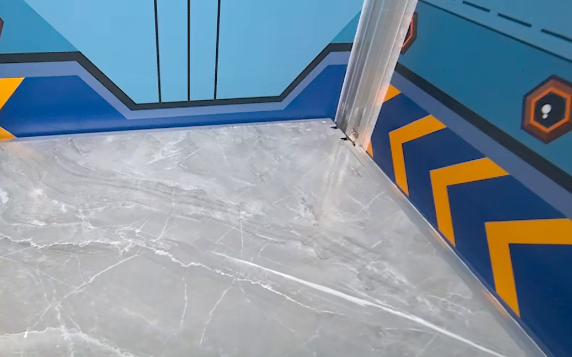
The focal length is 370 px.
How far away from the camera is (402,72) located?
0.503m

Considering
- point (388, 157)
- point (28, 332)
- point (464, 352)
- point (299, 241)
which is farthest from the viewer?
point (388, 157)

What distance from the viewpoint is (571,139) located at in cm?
33.6

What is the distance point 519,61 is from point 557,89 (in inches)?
1.63

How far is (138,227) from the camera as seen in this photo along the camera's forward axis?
0.310 meters

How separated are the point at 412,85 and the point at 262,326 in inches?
13.40

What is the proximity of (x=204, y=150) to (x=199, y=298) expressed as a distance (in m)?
0.199

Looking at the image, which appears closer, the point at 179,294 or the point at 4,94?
the point at 179,294

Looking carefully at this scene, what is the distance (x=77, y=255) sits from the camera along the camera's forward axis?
27.1cm

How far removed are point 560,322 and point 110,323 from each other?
355 mm

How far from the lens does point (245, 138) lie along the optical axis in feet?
1.511

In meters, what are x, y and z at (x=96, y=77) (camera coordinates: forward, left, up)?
(0.422, 0.230, 0.115)

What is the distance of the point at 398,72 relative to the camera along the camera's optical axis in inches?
20.11

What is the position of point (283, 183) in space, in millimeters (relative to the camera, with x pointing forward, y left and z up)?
(398, 7, -6)

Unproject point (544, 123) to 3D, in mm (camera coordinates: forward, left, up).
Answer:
(354, -198, 38)

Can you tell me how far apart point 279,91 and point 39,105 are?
31.0 centimetres

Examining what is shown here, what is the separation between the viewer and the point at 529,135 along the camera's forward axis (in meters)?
0.365

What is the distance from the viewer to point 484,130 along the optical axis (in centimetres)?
40.3

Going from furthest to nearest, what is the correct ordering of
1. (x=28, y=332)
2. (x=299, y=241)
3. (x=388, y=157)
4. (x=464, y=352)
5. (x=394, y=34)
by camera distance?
1. (x=388, y=157)
2. (x=394, y=34)
3. (x=299, y=241)
4. (x=464, y=352)
5. (x=28, y=332)

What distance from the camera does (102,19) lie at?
39.5cm

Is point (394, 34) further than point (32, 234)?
Yes

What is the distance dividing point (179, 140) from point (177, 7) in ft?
0.453

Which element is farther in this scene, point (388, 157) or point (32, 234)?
point (388, 157)
